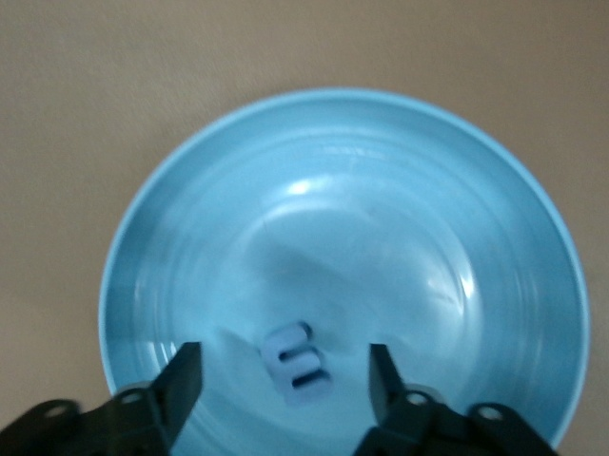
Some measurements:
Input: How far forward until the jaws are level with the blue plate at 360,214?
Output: Something like 0.5 cm.
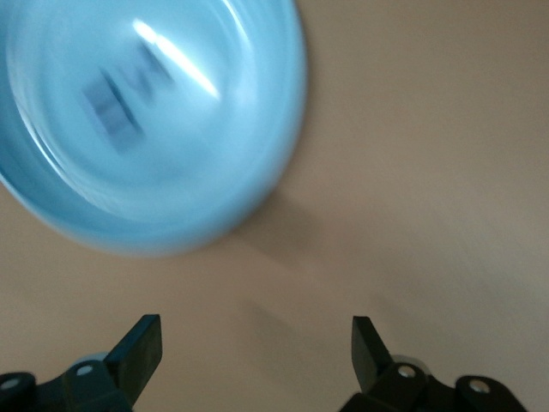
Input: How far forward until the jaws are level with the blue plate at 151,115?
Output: Something like 4.9 cm.
